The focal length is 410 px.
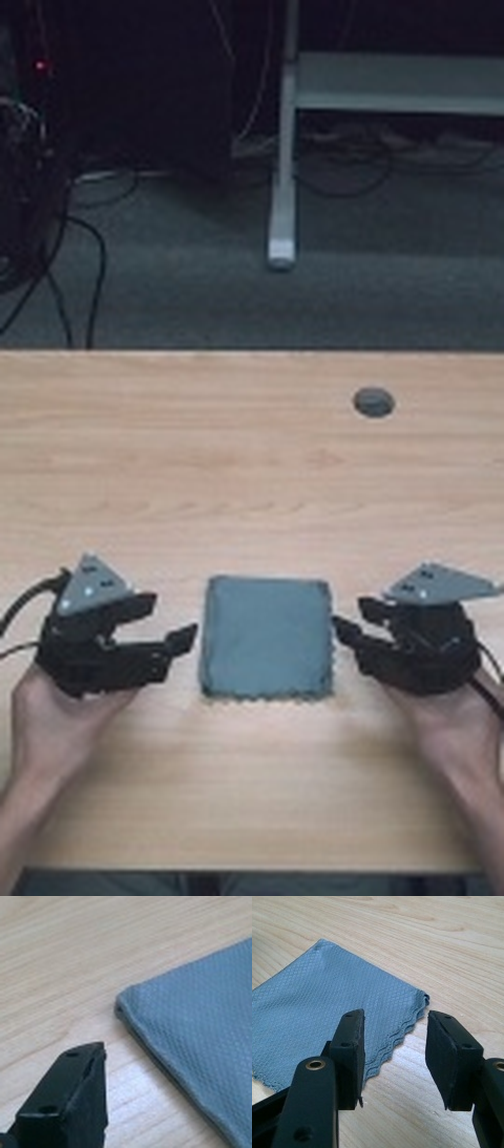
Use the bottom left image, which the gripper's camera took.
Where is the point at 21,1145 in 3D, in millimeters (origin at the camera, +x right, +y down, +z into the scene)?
(-18, 21, 71)

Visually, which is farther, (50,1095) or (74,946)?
(74,946)

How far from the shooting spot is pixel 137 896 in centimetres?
25.4

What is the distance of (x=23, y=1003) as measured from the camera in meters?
0.194

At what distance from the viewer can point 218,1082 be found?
0.557 feet

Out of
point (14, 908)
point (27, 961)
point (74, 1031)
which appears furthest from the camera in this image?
point (14, 908)

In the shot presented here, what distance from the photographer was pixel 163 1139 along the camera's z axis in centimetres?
15.6

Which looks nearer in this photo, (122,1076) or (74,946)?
(122,1076)

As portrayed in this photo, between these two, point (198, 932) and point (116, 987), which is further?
point (198, 932)

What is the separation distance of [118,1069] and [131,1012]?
2.6 centimetres

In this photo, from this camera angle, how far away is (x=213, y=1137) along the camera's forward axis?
6.20 inches

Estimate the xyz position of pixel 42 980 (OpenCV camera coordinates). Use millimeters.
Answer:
(-39, -20, 204)

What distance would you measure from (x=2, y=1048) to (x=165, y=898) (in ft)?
0.458

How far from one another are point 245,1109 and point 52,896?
0.535 ft

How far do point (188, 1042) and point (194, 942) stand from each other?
7.4 centimetres

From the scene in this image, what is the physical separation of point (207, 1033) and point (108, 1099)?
0.056 m

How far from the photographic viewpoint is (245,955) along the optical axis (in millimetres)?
222

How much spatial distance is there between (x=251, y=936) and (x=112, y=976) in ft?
0.296

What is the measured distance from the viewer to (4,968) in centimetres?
20.7

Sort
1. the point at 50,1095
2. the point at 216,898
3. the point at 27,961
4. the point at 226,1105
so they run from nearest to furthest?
the point at 50,1095, the point at 226,1105, the point at 27,961, the point at 216,898

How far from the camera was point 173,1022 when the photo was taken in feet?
0.615

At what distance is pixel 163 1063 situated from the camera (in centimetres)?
17.1

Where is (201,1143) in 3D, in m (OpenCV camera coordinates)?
(0.030, 0.047, 0.155)
